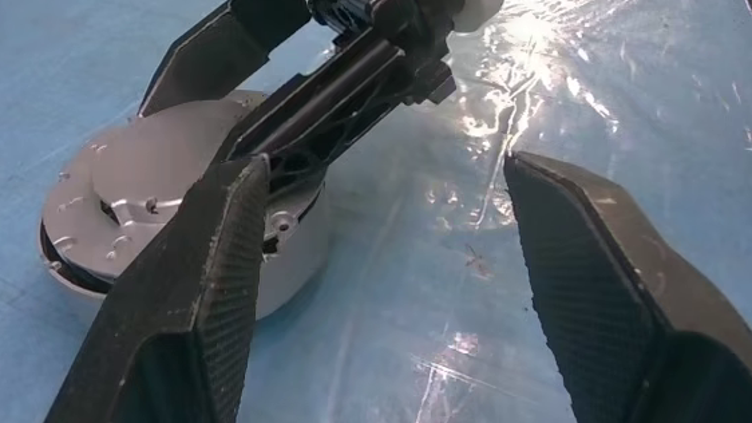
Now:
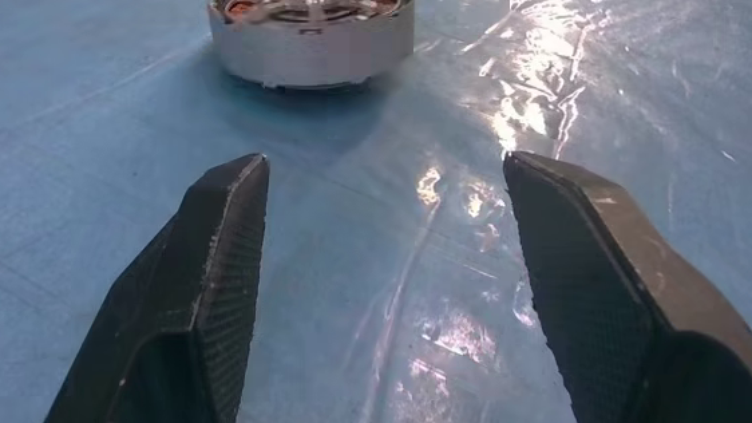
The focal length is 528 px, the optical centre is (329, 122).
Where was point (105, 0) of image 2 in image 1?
[94, 40]
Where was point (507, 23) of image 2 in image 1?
hidden
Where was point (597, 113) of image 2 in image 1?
[546, 103]
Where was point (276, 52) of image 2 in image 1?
moved
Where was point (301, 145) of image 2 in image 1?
hidden
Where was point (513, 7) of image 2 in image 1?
hidden
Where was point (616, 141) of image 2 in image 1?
[561, 129]
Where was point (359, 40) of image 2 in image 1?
moved
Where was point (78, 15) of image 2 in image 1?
[71, 57]
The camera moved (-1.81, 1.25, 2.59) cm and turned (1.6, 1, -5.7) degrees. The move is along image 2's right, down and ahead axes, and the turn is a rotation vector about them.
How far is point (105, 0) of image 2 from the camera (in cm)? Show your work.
Same point in image 1: (94, 40)
Lens distortion: small
Corrected for the turn = (94, 40) rotated by (-1.6, -1, 5.7) degrees = (93, 31)
Shift in y = 31 - 0 = 31 px
Pixels from centre = 31 - 122 = -91 px
Depth = (focal length · move down - pixels from centre · move ahead) / shift = (528 · 1.25 - (-91) · 2.59) / 31 = (660 - (-235.69)) / 31 = 895.69 / 31 = 28.9 cm
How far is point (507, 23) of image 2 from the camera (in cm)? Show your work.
Same point in image 1: hidden, so can't triangulate
Estimated depth ≈ 31.0 cm
